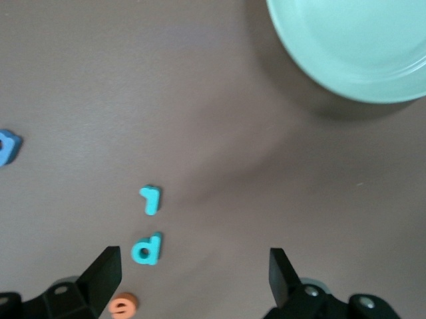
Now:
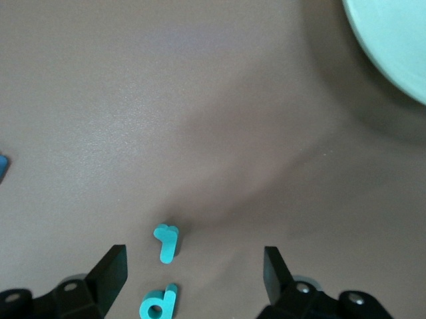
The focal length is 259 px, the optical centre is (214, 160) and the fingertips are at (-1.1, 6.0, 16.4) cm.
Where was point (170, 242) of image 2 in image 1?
[153, 198]
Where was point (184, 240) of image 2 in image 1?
[164, 197]
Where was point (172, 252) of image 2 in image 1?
[155, 206]
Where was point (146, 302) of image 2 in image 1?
[137, 246]
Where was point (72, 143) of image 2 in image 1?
[73, 124]
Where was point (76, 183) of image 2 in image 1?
[77, 156]
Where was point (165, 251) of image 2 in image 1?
[149, 206]
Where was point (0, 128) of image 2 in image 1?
[13, 114]
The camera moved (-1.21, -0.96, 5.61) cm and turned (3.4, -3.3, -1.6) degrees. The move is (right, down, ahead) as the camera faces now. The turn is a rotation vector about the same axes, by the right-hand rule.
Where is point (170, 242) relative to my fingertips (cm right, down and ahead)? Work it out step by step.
In image 1: (153, 198)
Lens distortion: small
Corrected for the turn = (153, 198) rotated by (-3.4, 3.3, 1.6) degrees = (167, 212)
Disparity in y = 212 - 242 = -30 px
Pixels from centre = 212 - 160 = 52 px
Depth = (focal length * move down - pixels from centre * move ahead) / disparity = (259 * (-0.96) - 52 * 5.61) / (-30) = (-248.64 - 291.72) / (-30) = -540.36 / (-30) = 18.0 cm
Right of the camera = (x - centre x) * depth / focal length = (170 - 214) * 18.0 / 259 = -3.1 cm
Down from the camera = (y - centre y) * depth / focal length = (242 - 160) * 18.0 / 259 = 5.7 cm
From the fingertips = (right, down, depth) - fingertips = (-3.1, 5.7, 18.0) - (-1.1, 6.0, 16.4) = (-2.0, -0.3, 1.6) cm
Between the fingers? no
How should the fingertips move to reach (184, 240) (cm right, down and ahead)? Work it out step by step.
In image 1: (164, 197)
Lens distortion: small
Corrected for the turn = (164, 197) rotated by (-3.4, 3.3, 1.6) degrees = (178, 211)
Disparity in y = 211 - 240 = -29 px
Pixels from centre = 211 - 160 = 51 px
Depth = (focal length * move down - pixels from centre * move ahead) / disparity = (259 * (-0.96) - 51 * 5.61) / (-29) = (-248.64 - 286.11) / (-29) = -534.75 / (-29) = 18.4 cm
Right of the camera = (x - centre x) * depth / focal length = (184 - 214) * 18.4 / 259 = -2.1 cm
Down from the camera = (y - centre y) * depth / focal length = (240 - 160) * 18.4 / 259 = 5.7 cm
From the fingertips = (right, down, depth) - fingertips = (-2.1, 5.7, 18.4) - (-1.1, 6.0, 16.4) = (-1.0, -0.3, 2.0) cm
Between the fingers? no
